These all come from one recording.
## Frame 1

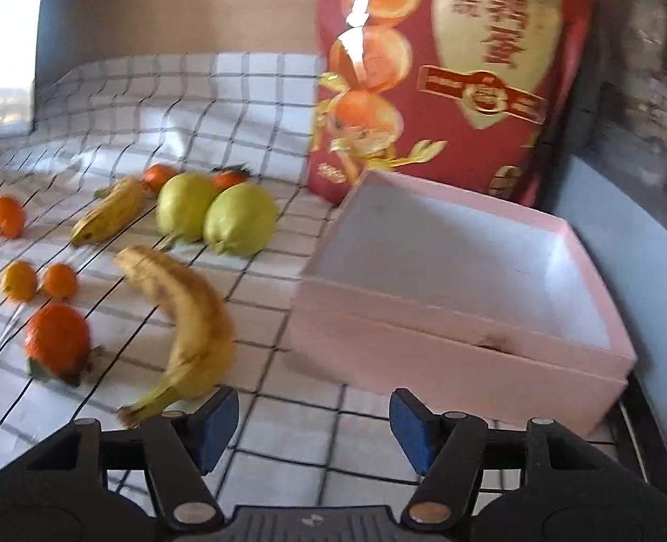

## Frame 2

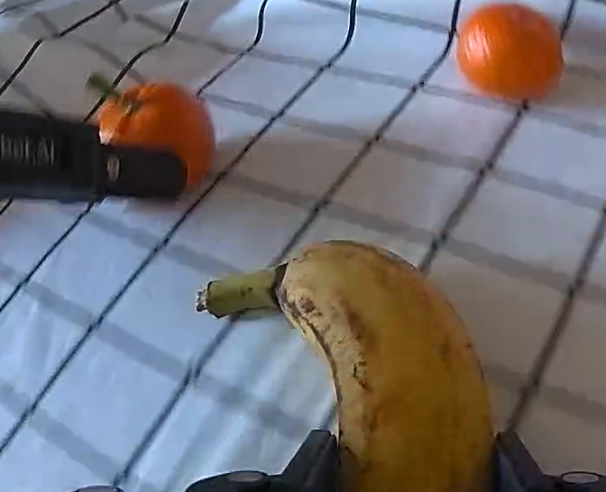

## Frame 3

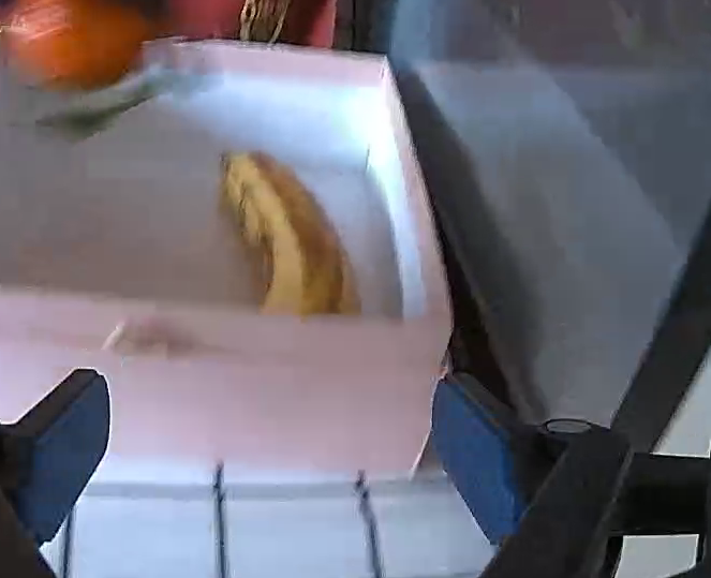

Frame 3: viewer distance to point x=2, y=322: 8.7 inches
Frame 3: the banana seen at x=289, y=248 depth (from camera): 11.9 inches
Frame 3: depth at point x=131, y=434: 9.9 inches
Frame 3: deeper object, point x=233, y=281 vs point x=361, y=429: Point x=233, y=281
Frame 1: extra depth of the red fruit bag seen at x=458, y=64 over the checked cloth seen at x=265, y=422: 4.7 inches
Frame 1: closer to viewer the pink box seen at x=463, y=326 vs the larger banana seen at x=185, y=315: The pink box
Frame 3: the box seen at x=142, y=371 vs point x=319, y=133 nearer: The box seen at x=142, y=371
